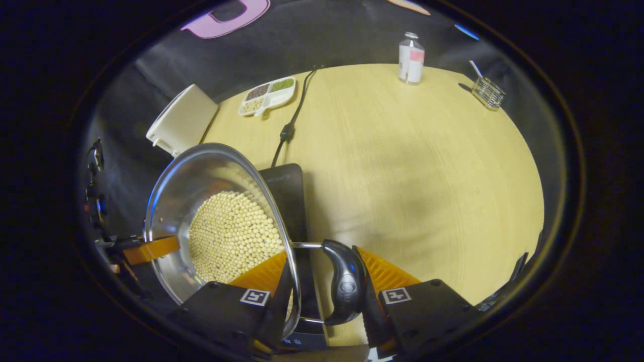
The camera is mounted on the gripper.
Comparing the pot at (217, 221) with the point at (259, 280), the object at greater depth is the pot at (217, 221).
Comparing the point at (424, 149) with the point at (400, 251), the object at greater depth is the point at (424, 149).
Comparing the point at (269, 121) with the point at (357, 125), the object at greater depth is the point at (269, 121).
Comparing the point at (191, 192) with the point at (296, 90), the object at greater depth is the point at (296, 90).
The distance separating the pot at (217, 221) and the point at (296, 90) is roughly 39.4cm.
